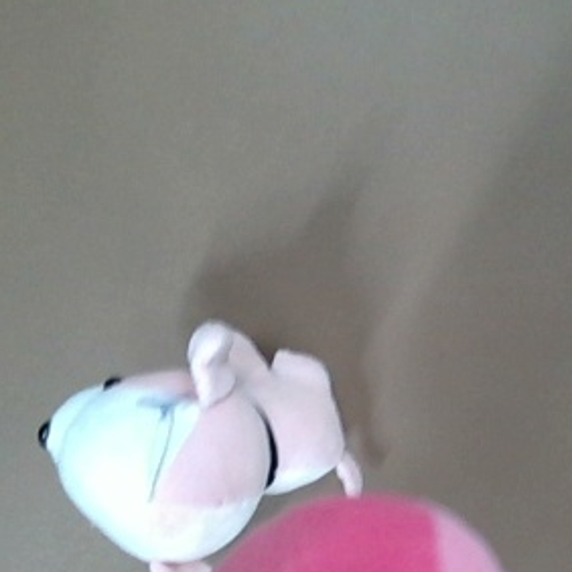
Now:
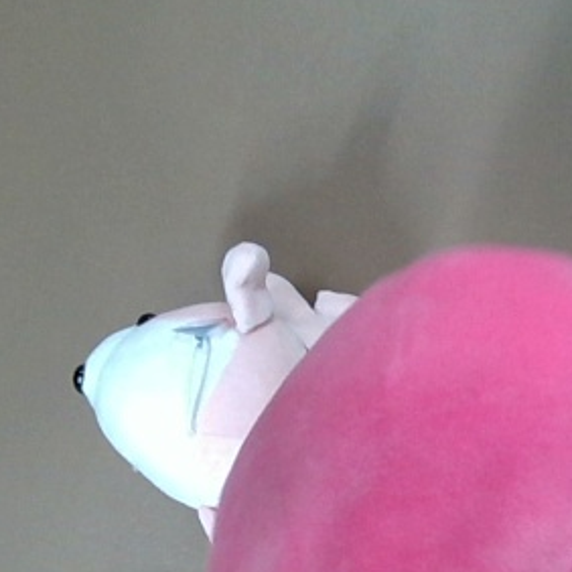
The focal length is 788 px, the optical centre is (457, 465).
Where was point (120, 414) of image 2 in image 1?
[82, 475]
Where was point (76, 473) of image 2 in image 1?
[26, 500]
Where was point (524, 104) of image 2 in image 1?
[482, 196]
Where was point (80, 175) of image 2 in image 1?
[53, 222]
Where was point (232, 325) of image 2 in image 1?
[195, 399]
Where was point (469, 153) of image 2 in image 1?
[428, 235]
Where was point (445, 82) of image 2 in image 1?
[410, 169]
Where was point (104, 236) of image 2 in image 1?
[72, 281]
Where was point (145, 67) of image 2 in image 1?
[124, 129]
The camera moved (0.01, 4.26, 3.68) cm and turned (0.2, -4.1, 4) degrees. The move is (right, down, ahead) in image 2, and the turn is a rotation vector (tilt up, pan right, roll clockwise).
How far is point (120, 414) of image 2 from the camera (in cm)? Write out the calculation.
Match in image 1: (82, 475)
Lens distortion: small
Without the rotation = (82, 475) rotated by (-0.2, 4.1, -4) degrees = (151, 501)
Shift in y = 501 − 414 = 87 px
Pixels from centre = 501 − 465 = 36 px
Depth = (focal length × move down − pixels from centre × move ahead) ÷ shift = (788 × 4.26 − 36 × 3.68) ÷ 87 = (3356.88 − 132.48) ÷ 87 = 3224.4 ÷ 87 = 37.1 cm
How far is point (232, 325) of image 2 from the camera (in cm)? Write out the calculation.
Match in image 1: (195, 399)
Lens distortion: small
Without the rotation = (195, 399) rotated by (-0.2, 4.1, -4) degrees = (253, 419)
Shift in y = 419 − 325 = 94 px
Pixels from centre = 419 − 465 = -46 px
Depth = (focal length × move down − pixels from centre × move ahead) ÷ shift = (788 × 4.26 − (-46) × 3.68) ÷ 94 = (3356.88 − (-169.28)) ÷ 94 = 3526.16 ÷ 94 = 37.5 cm
